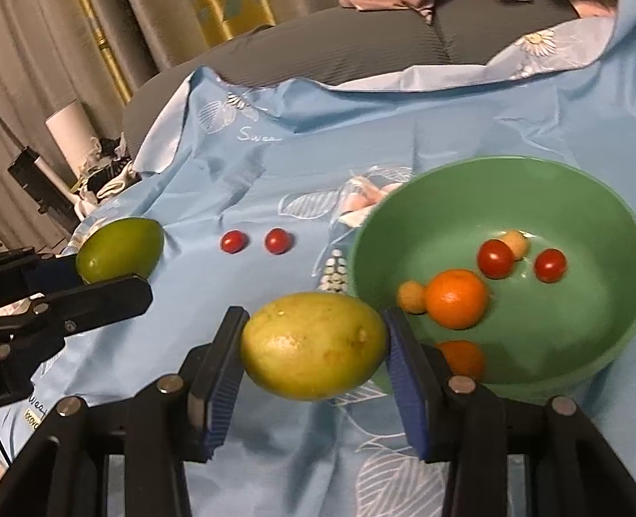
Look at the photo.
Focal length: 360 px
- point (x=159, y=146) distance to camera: 721 millimeters
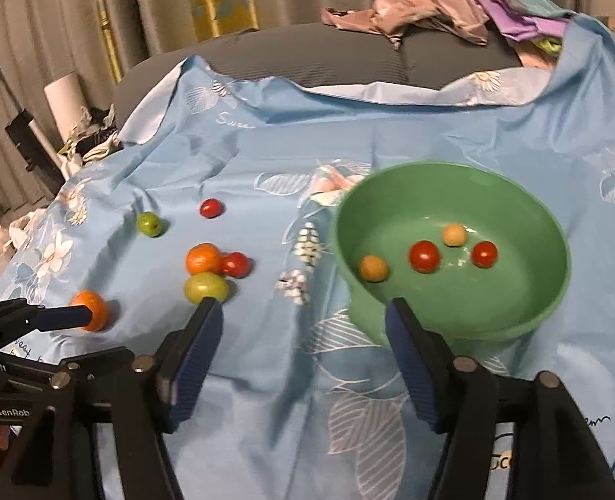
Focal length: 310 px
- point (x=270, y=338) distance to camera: 237 millimeters
